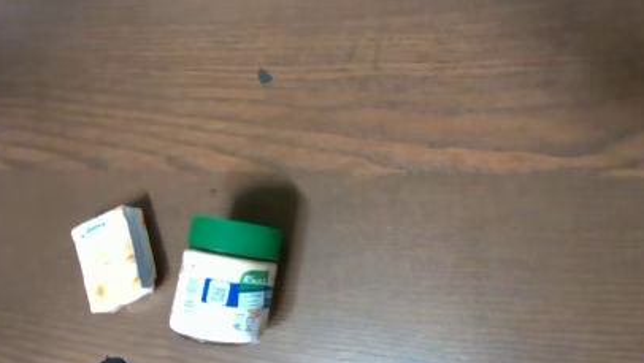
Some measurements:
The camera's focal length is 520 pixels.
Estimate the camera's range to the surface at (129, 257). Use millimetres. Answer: 423 millimetres
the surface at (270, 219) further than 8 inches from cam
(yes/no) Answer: yes
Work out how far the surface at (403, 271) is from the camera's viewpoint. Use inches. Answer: 14.8 inches
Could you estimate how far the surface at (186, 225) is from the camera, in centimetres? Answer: 44.4 centimetres
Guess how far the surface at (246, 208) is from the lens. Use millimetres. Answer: 428 millimetres
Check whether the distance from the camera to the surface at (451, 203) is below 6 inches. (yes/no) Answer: no
